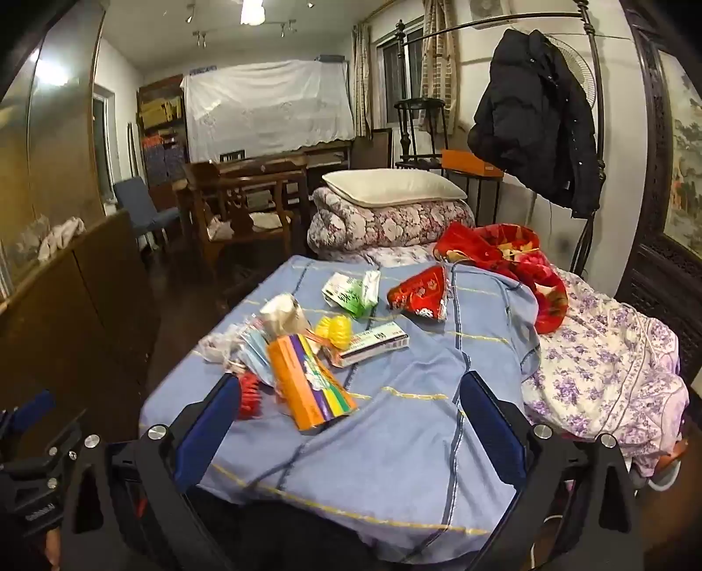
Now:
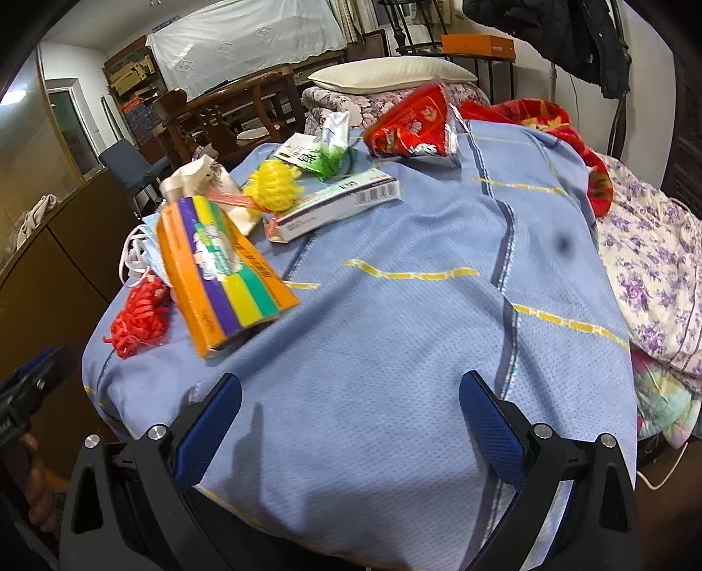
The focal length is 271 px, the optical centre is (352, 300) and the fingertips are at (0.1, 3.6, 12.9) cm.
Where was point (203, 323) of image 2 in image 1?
[310, 412]
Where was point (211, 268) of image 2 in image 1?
[317, 384]
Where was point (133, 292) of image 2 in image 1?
[239, 380]
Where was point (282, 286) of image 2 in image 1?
[349, 396]
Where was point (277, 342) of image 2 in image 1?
[348, 426]
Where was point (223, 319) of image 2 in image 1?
[324, 412]
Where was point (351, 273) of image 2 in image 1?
[386, 394]
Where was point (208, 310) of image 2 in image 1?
[314, 406]
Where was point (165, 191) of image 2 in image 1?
[268, 320]
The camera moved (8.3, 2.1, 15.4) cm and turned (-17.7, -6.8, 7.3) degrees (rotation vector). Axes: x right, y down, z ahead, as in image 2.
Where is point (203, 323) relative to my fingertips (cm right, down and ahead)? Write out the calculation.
In image 1: (310, 412)
Lens distortion: too large to triangulate
Depth by eye ≈ 13.6 cm
Right of the camera ≈ -8.4 cm
Down from the camera ≈ 1.3 cm
From the fingertips = (right, down, depth) − fingertips = (-8.4, 1.3, 13.6) − (0.1, 3.6, 12.9) = (-8.5, -2.3, 0.7) cm
Between the fingers? no
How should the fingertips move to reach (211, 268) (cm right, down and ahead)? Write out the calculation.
In image 1: (317, 384)
Lens distortion: too large to triangulate
Depth by eye ≈ 14.0 cm
Right of the camera ≈ -8.1 cm
Down from the camera ≈ -1.8 cm
From the fingertips = (right, down, depth) − fingertips = (-8.1, -1.8, 14.0) − (0.1, 3.6, 12.9) = (-8.2, -5.4, 1.1) cm
Between the fingers? no
